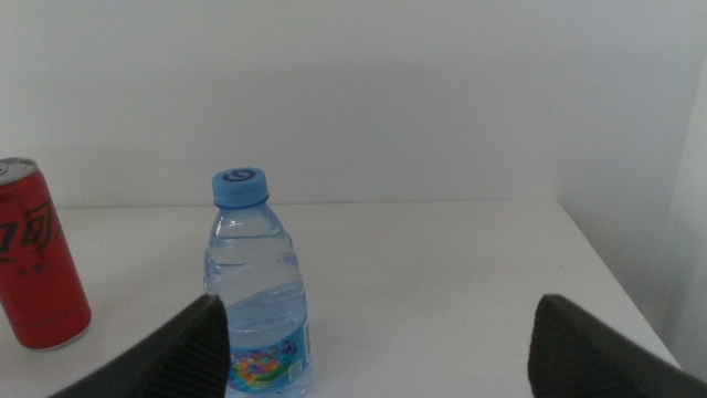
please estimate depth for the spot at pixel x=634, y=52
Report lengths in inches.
22.5 in.
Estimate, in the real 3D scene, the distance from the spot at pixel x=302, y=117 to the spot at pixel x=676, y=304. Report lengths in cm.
54.4 cm.
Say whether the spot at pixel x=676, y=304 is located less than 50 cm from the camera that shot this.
No.
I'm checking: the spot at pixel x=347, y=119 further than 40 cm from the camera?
Yes.
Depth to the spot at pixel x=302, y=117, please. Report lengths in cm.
61.9 cm.
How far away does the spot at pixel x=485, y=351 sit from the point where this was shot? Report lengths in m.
0.386 m.
